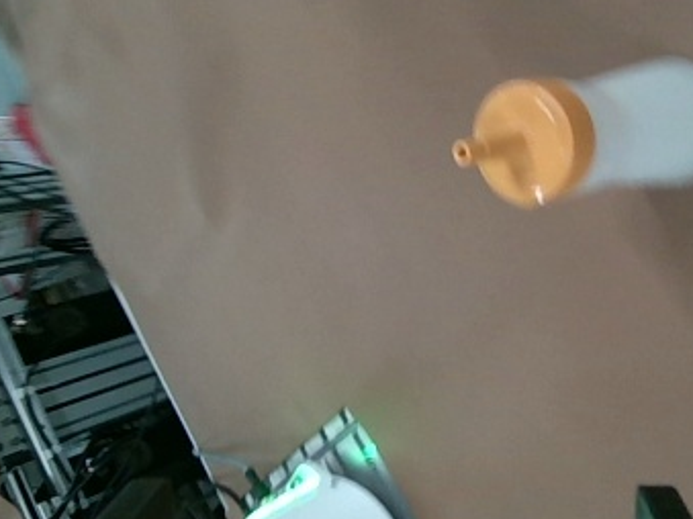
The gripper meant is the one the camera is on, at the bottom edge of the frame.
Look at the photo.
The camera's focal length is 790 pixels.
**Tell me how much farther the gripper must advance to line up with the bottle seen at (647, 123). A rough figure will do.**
22 centimetres

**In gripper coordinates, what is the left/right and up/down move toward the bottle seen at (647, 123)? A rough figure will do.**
10 centimetres right; 8 centimetres up

